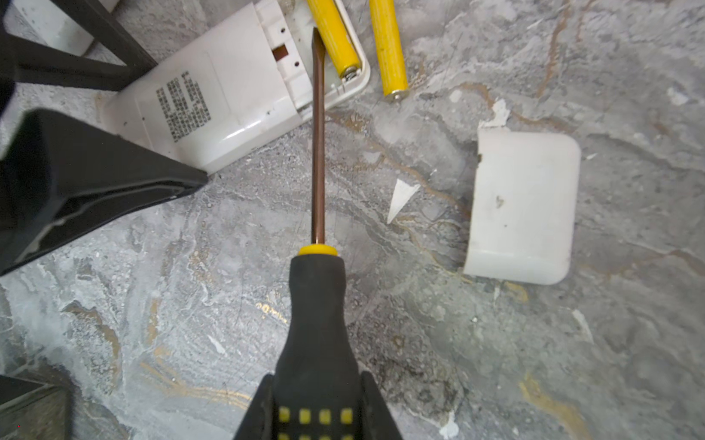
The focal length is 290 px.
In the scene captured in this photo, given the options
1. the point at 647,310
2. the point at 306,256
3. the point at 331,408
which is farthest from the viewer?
the point at 647,310

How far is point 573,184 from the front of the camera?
118mm

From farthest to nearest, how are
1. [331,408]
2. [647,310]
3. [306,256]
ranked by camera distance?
1. [647,310]
2. [306,256]
3. [331,408]

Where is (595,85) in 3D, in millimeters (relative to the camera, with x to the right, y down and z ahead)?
(93, -49, 127)

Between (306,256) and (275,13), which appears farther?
(275,13)

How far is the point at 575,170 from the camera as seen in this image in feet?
0.388

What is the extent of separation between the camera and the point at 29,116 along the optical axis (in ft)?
0.192

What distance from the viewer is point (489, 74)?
130mm

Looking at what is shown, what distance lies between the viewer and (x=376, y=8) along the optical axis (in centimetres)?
12.6

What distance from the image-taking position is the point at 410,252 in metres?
0.131

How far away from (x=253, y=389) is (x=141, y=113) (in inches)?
5.28

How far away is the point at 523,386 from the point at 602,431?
29mm

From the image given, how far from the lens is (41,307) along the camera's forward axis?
146 mm

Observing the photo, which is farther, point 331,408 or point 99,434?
point 99,434

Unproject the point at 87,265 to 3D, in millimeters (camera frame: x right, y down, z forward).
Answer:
(-150, 24, 144)

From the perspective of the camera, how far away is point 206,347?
0.137m

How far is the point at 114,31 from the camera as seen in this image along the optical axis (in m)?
0.106

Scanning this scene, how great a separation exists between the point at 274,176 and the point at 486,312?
10.9cm

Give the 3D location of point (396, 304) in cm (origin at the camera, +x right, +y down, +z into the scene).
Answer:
(1.8, 3.5, 13.0)

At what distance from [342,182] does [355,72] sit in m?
0.044

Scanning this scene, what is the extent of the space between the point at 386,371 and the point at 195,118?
0.445 ft

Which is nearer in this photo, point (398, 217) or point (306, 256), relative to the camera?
point (306, 256)

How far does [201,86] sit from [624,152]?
17.3cm
